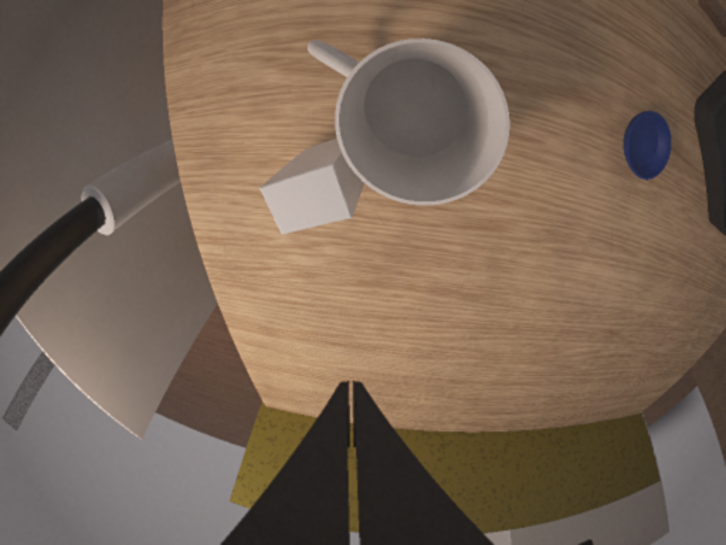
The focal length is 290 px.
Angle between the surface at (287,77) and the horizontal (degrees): 0
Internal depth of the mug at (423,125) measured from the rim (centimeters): 10.1
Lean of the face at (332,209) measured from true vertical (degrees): 90
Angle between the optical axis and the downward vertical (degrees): 39
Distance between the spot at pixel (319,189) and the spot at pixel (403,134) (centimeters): 11.3
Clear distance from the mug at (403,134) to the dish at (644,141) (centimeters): 16.4
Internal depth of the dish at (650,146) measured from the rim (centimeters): 1.5
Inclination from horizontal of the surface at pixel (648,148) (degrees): 1
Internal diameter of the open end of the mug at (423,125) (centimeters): 9.0
